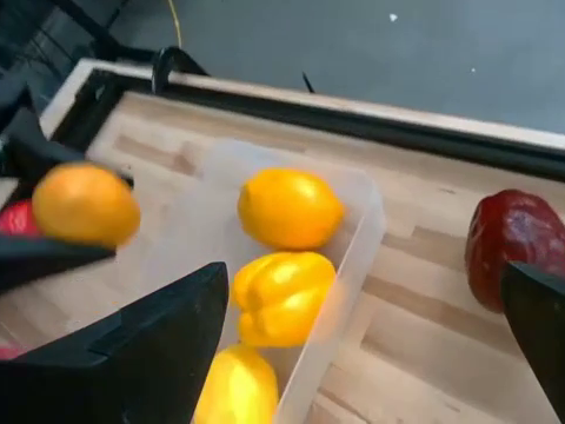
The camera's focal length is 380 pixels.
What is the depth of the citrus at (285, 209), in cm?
33.7
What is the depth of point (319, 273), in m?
0.290
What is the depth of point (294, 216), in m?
0.312
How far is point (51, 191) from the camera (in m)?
0.216
